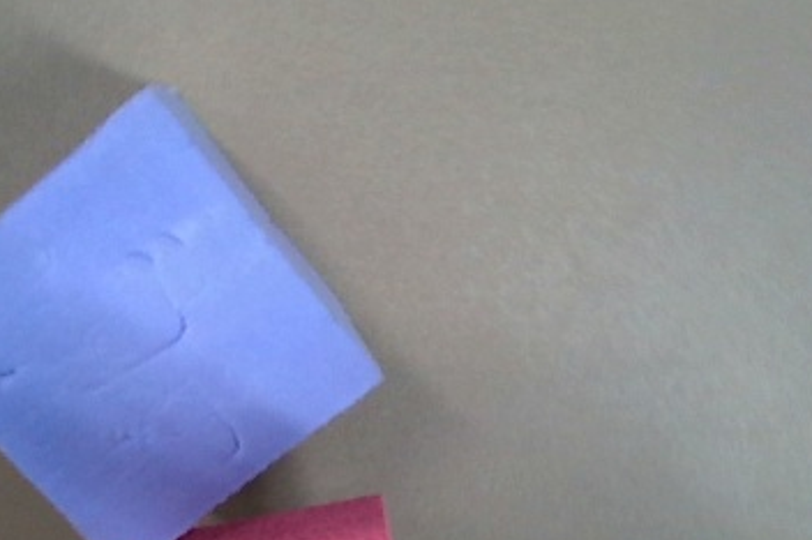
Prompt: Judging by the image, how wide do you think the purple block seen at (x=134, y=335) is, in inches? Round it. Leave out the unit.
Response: 2

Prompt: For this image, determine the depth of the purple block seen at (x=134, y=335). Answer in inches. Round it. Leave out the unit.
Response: 6

